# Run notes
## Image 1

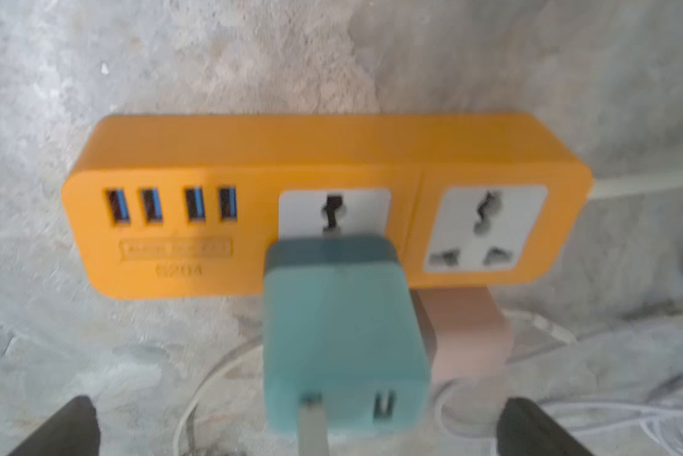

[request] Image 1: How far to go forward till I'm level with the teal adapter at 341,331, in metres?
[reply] 0.014
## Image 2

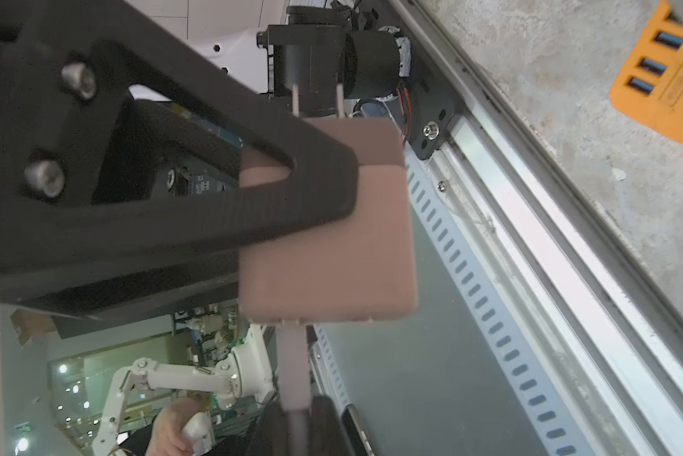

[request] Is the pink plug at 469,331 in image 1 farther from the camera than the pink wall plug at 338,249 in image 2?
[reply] Yes.
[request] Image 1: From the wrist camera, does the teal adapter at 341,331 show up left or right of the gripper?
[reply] right
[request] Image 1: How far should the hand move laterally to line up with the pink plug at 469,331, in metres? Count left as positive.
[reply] -0.059
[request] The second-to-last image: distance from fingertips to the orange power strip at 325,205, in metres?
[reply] 0.054
